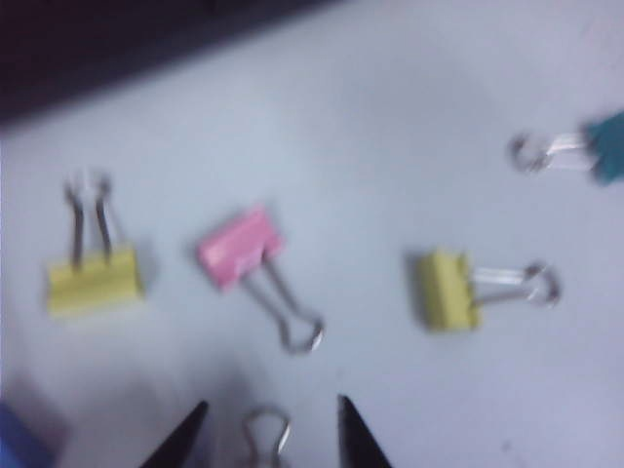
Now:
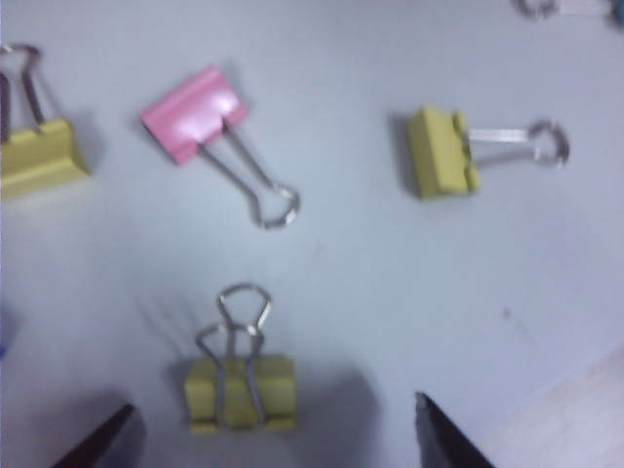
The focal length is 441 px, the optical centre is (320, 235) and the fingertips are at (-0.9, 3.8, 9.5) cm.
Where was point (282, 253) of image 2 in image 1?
[305, 376]
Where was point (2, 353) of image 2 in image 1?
[50, 460]
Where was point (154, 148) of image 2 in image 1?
[201, 275]
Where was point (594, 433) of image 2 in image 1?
out of view
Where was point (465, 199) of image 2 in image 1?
[469, 333]
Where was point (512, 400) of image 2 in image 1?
out of view
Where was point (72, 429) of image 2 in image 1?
out of view
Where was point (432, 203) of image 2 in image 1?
[440, 335]
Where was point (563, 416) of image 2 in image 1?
out of view
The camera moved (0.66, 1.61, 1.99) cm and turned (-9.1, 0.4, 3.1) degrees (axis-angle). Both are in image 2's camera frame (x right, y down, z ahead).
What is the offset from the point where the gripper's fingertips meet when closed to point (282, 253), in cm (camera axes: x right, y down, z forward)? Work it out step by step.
Match in image 1: (305, 376)
Lens distortion: small
With the camera's turn undone = (305, 376) rotated by (9.1, -0.4, -3.1) degrees = (308, 303)
Disparity in y = 303 - 253 = 50 px
Pixels from centre = 303 - 235 = 68 px
Depth = (focal length * move down - pixels from centre * move ahead) / disparity = (441 * 1.61 - 68 * 1.99) / 50 = (710.01 - 135.32) / 50 = 574.69 / 50 = 11.5 cm
Right of the camera = (x - centre x) * depth / focal length = (282 - 320) * 11.5 / 441 = -1.0 cm
Down from the camera = (y - centre y) * depth / focal length = (253 - 235) * 11.5 / 441 = 0.5 cm
Offset = (right, down, depth) - fingertips = (-1.0, 0.5, 11.5) - (-0.9, 3.8, 9.5) = (-0.1, -3.3, 2.0) cm
Between the fingers? no
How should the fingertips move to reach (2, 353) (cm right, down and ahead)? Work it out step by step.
Match in image 1: (50, 460)
Lens distortion: small
With the camera's turn undone = (50, 460) rotated by (9.1, -0.4, -3.1) degrees = (74, 391)
Disparity in x = 74 - 2 = 72 px
Pixels from centre = 74 - 320 = -246 px
Depth = (focal length * move right - pixels from centre * move ahead) / disparity = (441 * 0.66 - (-246) * 1.99) / 72 = (291.06 - (-489.54)) / 72 = 780.6 / 72 = 10.8 cm
Right of the camera = (x - centre x) * depth / focal length = (2 - 320) * 10.8 / 441 = -7.8 cm
Down from the camera = (y - centre y) * depth / focal length = (353 - 235) * 10.8 / 441 = 2.9 cm
Offset = (right, down, depth) - fingertips = (-7.8, 2.9, 10.8) - (-0.9, 3.8, 9.5) = (-6.9, -0.9, 1.3) cm
Between the fingers? no
